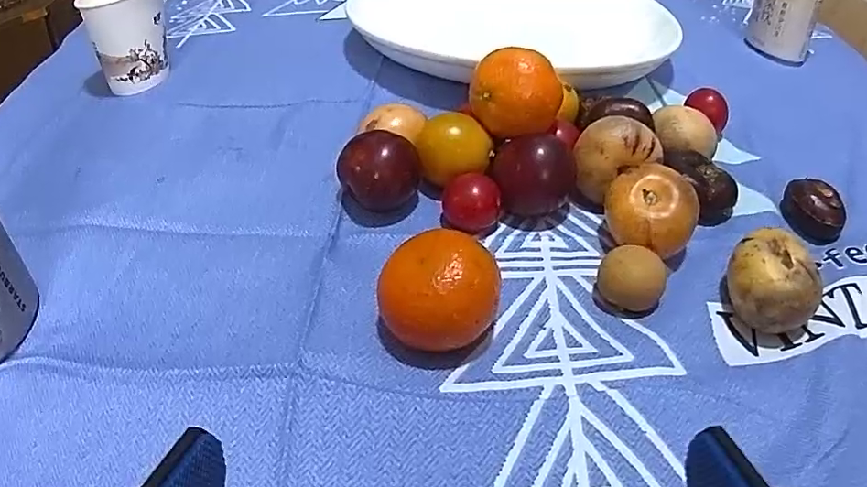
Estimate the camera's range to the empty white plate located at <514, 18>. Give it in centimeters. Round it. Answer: 44 cm.
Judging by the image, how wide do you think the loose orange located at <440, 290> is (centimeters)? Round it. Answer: 4 cm.
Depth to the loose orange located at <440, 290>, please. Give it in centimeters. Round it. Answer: 19 cm.
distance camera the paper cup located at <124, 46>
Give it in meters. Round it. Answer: 0.34 m.
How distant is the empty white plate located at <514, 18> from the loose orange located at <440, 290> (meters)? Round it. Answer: 0.33 m.
